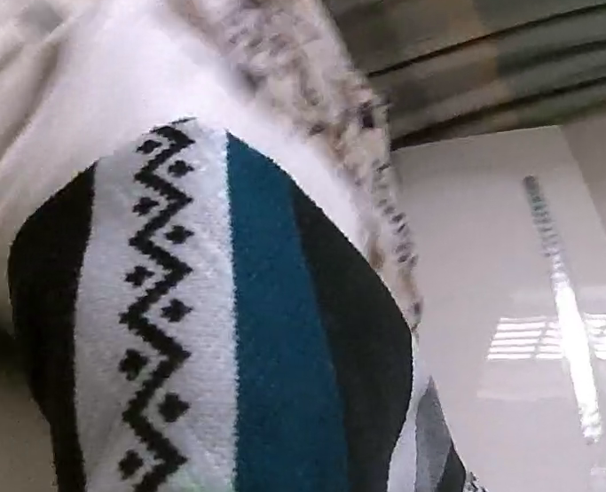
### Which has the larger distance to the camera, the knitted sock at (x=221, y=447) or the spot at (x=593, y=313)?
The spot at (x=593, y=313).

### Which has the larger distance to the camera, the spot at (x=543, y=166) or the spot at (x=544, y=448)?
The spot at (x=543, y=166).

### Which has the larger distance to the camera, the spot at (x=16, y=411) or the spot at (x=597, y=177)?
The spot at (x=597, y=177).

